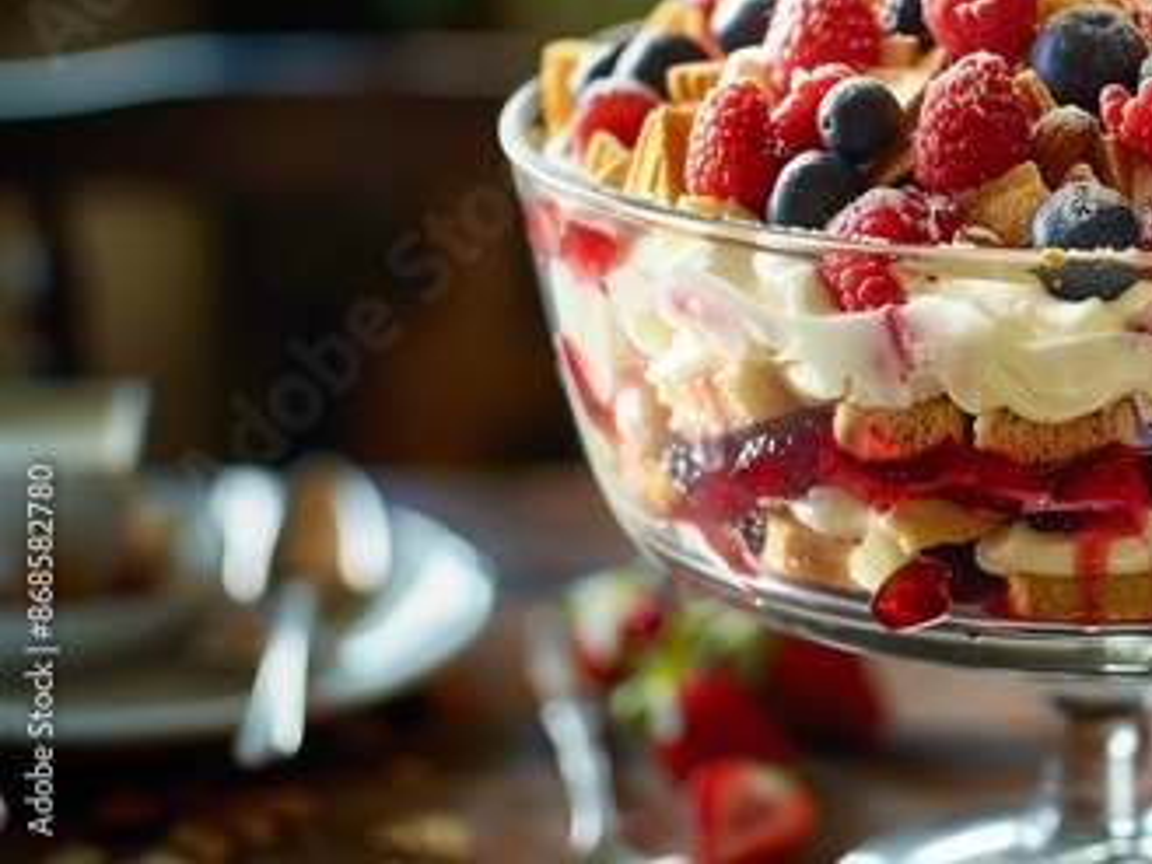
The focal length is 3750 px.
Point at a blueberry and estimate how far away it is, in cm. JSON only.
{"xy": [1087, 54], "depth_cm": 59.6}
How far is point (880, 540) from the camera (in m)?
0.58
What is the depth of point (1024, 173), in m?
0.59
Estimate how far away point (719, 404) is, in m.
0.59
